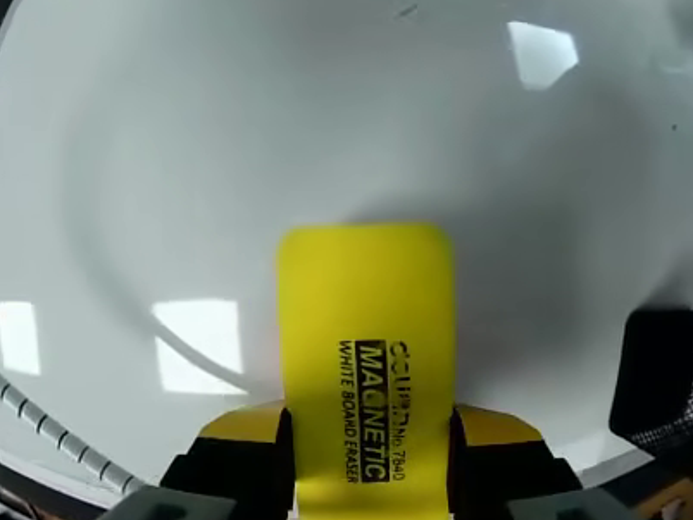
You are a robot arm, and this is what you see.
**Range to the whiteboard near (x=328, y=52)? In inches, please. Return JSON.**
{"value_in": 6}

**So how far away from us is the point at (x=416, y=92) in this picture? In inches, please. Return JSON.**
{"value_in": 6}

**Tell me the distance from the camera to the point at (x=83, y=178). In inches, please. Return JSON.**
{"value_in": 6}

